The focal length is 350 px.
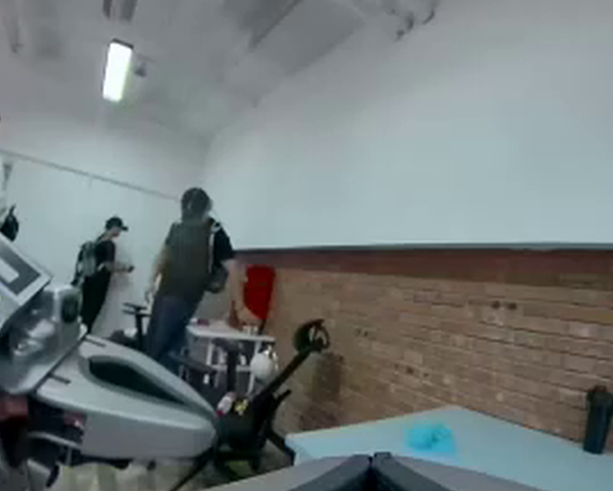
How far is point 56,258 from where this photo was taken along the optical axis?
385.0cm

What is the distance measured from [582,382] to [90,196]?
193.62 inches

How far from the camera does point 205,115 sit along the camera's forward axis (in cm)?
429.0

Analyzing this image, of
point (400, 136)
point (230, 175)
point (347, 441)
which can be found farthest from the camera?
point (230, 175)

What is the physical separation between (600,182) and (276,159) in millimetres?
2396

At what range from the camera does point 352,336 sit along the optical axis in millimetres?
1855

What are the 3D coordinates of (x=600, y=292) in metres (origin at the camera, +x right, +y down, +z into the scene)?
(0.957, 0.137, 0.881)

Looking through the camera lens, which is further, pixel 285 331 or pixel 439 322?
pixel 285 331

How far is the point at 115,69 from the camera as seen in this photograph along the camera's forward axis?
299.4 cm

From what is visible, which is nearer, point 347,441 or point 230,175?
point 347,441

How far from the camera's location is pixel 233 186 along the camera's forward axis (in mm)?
3631

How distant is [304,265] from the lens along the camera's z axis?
242.1cm

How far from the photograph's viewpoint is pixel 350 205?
1.928 meters

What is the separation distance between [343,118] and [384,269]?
3.469 feet

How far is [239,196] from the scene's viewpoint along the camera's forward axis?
11.114 ft

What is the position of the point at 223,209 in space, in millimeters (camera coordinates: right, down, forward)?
(-868, -375, 3703)

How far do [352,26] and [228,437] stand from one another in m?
2.713

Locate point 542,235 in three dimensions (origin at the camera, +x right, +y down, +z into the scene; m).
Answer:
(0.780, -0.050, 0.990)

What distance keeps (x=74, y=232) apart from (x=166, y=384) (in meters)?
4.630

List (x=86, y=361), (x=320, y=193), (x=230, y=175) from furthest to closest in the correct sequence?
(x=230, y=175), (x=320, y=193), (x=86, y=361)

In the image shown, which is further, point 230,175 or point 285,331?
point 230,175

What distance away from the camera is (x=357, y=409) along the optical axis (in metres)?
1.692

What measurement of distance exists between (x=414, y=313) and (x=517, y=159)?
0.817 metres
